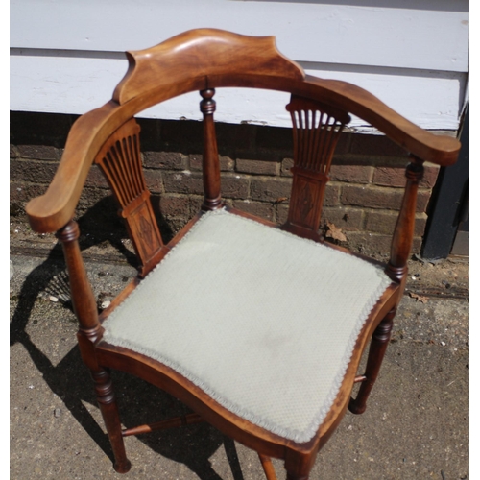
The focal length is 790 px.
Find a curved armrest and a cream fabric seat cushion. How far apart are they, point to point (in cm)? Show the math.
Curved armrest: at (211, 71), depth ≈ 144.6 cm
Cream fabric seat cushion: at (253, 320), depth ≈ 136.6 cm
Offset in the image plane ≈ 45.3 cm
Depth offset = 144.6 - 136.6 = 8.0 cm
Total distance = √(offset in the image plane² + depth offset²) = √(45.3² + 8.0²) = 46.0 cm
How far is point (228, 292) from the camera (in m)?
1.406
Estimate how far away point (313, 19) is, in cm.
165.4
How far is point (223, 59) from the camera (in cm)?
144.2
